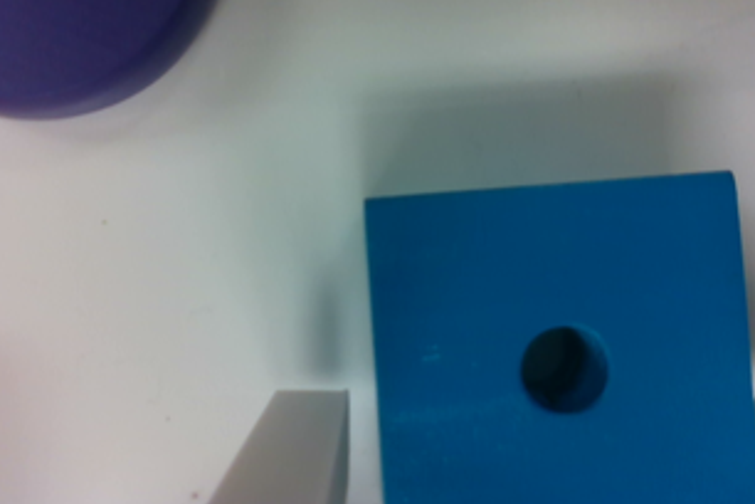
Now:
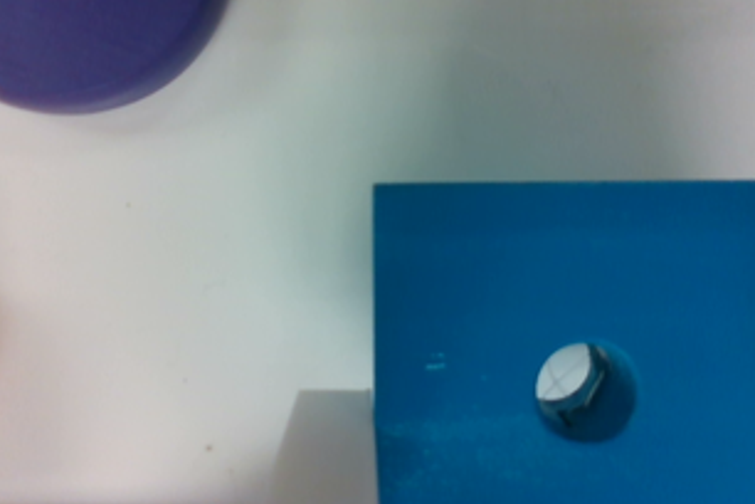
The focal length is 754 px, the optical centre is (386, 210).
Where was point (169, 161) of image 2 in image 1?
[149, 173]
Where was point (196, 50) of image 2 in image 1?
[180, 49]
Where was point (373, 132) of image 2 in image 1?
[377, 141]
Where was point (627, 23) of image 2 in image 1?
[656, 23]
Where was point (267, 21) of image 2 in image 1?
[260, 18]
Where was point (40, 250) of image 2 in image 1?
[4, 272]
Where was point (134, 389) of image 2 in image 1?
[108, 428]
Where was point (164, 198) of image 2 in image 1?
[143, 214]
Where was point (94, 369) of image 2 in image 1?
[63, 405]
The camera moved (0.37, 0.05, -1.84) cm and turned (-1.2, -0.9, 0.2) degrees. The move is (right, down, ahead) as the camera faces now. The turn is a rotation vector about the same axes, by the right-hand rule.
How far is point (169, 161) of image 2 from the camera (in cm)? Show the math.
Same point in image 1: (149, 173)
Lens distortion: small
Without the rotation = (149, 173) rotated by (1.2, 0.9, -0.2) degrees = (162, 158)
Disparity in x = 162 - 169 = -7 px, too small to triangulate
Depth by eye ≈ 18.6 cm
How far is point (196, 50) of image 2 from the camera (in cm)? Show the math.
Same point in image 1: (180, 49)
Lens distortion: small
Without the rotation = (180, 49) rotated by (1.2, 0.9, -0.2) degrees = (191, 34)
Disparity in y = 34 - 50 = -16 px
Pixels from centre = 34 - 210 = -176 px
Depth = (focal length * move down - pixels from centre * move ahead) / disparity = (754 * 0.05 - (-176) * (-1.84)) / (-16) = (37.7 - 323.84) / (-16) = -286.14 / (-16) = 17.9 cm
